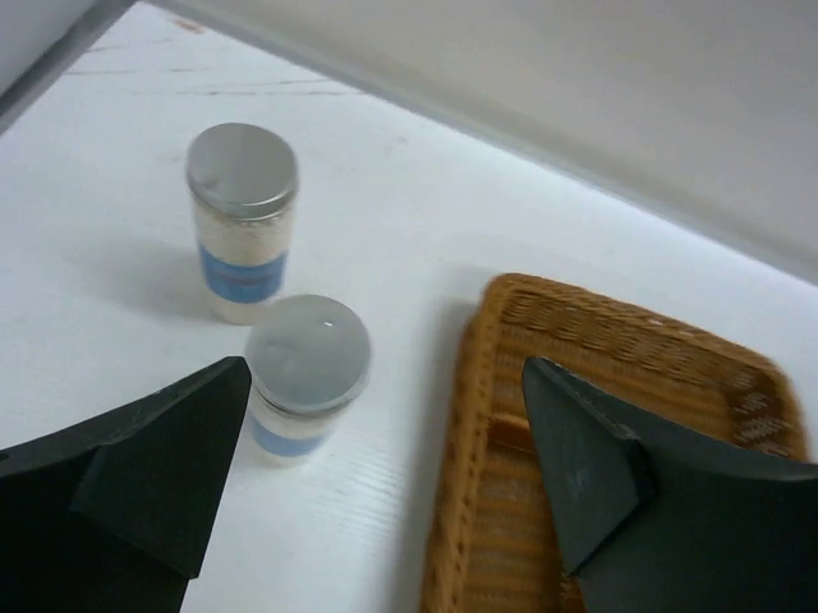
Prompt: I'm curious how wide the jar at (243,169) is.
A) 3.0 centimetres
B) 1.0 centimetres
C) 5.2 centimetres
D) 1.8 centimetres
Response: C)

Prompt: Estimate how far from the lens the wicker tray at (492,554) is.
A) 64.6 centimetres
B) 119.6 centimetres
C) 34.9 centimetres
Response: C)

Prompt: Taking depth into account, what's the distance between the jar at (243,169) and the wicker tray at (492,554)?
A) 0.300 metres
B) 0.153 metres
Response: A)

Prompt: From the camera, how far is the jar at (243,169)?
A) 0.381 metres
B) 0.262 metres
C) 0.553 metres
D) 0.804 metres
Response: B)

